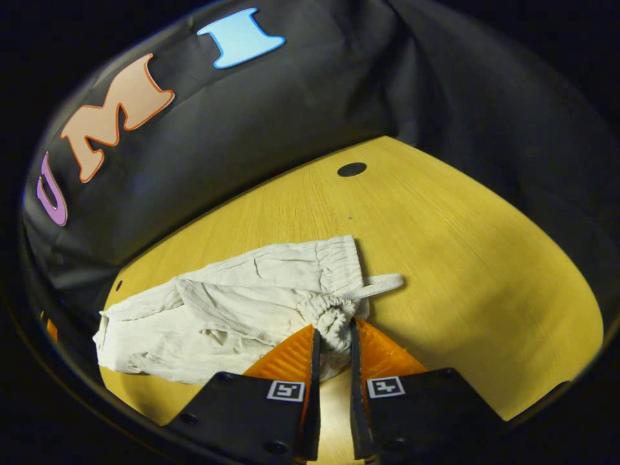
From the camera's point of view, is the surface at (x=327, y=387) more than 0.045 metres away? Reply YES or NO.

YES.

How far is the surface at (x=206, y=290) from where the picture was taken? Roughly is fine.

0.20 metres.

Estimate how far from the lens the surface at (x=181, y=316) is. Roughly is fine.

0.21 metres.

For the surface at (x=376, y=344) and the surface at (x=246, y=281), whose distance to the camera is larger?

The surface at (x=246, y=281).

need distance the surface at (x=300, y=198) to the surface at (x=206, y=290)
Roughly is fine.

0.22 metres.

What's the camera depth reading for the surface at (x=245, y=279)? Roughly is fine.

0.22 metres.

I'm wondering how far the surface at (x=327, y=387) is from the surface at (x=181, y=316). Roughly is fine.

0.21 metres.

